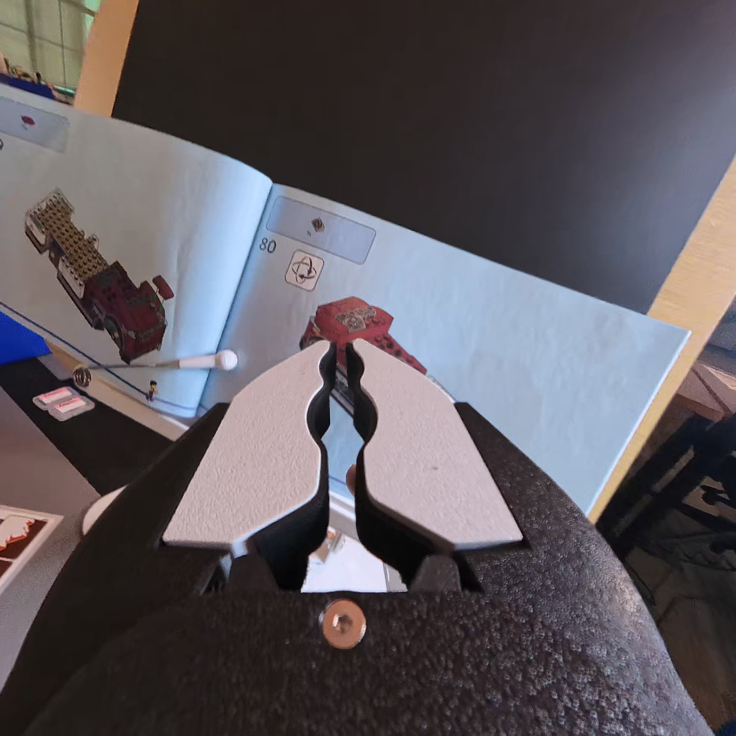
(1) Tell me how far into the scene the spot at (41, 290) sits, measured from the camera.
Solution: Around 20.0 centimetres
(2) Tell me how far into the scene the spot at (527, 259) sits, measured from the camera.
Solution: Around 15.9 centimetres
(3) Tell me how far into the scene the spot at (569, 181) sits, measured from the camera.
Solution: Around 15.4 centimetres
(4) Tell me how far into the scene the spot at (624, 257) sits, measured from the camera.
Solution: Around 15.5 centimetres
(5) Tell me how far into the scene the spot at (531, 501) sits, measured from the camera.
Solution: Around 7.3 centimetres
